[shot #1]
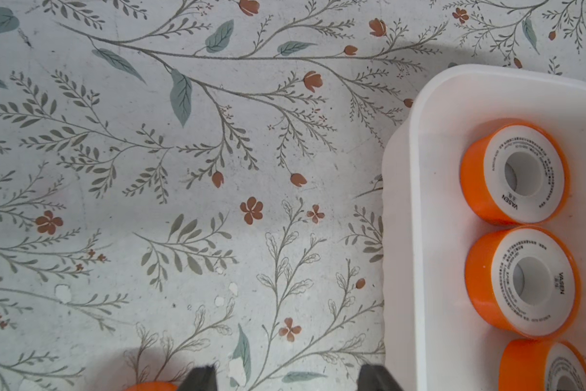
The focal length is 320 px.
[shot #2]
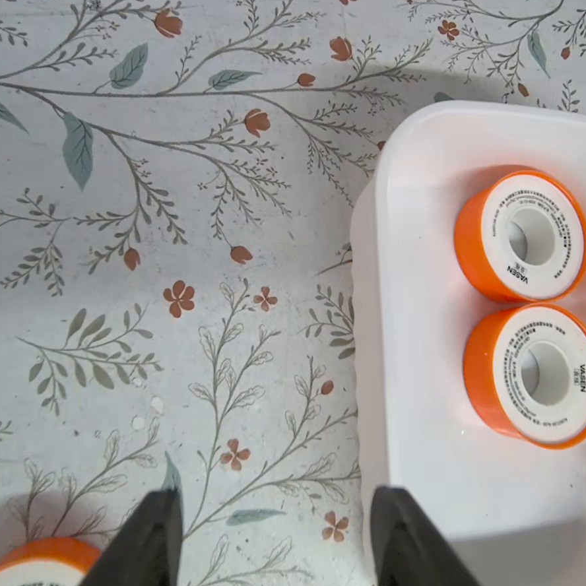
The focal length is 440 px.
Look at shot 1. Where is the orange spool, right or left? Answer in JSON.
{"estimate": "right"}
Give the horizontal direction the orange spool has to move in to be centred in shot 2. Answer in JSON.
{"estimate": "right"}
